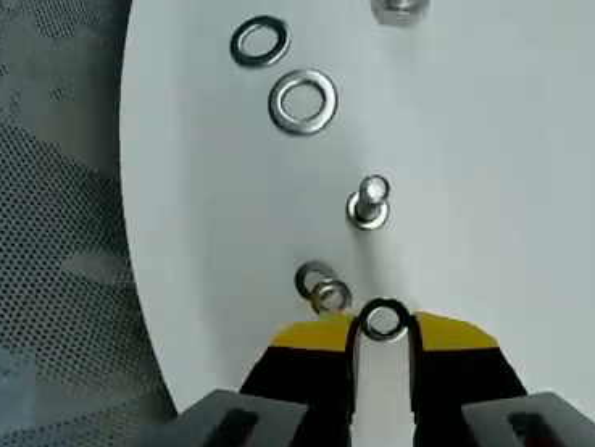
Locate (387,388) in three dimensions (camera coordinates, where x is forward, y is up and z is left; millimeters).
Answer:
(157, -86, -41)

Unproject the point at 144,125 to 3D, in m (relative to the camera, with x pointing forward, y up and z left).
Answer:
(0.186, 0.054, 0.095)

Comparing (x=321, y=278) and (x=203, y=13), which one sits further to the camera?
(x=203, y=13)

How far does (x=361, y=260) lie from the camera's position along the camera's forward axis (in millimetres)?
163

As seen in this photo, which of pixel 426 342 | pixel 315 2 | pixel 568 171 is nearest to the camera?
pixel 426 342

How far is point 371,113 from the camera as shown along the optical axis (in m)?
0.167

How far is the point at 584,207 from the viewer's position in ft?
0.481

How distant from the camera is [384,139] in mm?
165

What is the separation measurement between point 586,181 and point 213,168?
21.5 cm

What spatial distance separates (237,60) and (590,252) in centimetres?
23.7

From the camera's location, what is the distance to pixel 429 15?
0.546 ft

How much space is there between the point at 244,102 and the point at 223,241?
0.245 feet

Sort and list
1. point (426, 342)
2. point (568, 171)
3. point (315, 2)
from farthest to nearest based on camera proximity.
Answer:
point (315, 2), point (568, 171), point (426, 342)

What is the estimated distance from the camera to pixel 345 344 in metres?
0.093

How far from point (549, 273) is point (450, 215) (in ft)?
0.224

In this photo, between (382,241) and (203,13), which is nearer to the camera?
(382,241)

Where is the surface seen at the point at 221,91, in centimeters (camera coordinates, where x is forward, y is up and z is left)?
(18.0, 7.2, 4.5)

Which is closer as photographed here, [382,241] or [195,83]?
[382,241]

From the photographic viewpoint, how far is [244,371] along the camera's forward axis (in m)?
0.168

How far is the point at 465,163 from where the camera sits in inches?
6.25

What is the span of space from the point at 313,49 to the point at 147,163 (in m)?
0.116

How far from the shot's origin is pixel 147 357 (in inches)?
7.43

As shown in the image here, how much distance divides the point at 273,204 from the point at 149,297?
9.0cm
